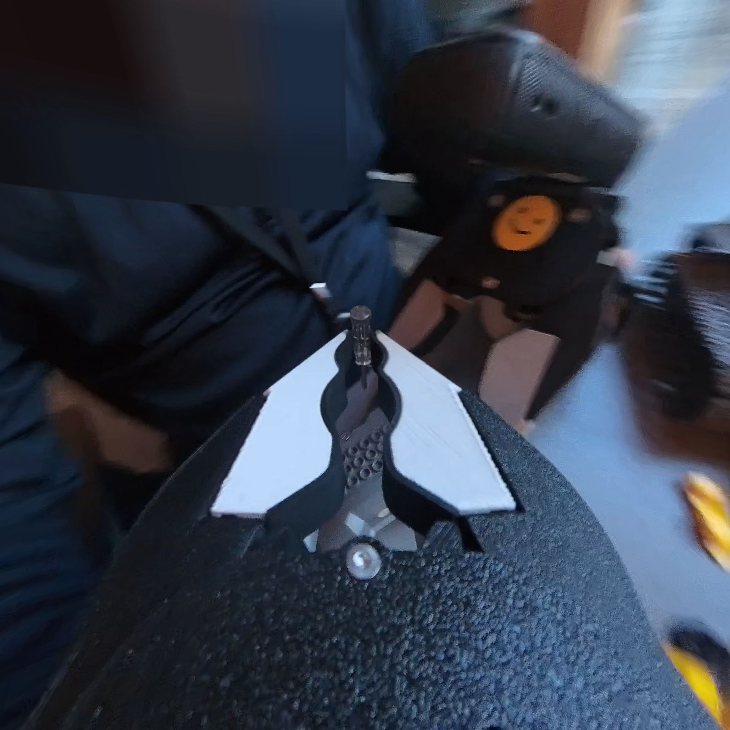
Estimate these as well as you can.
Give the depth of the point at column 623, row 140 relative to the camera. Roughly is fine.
12 centimetres

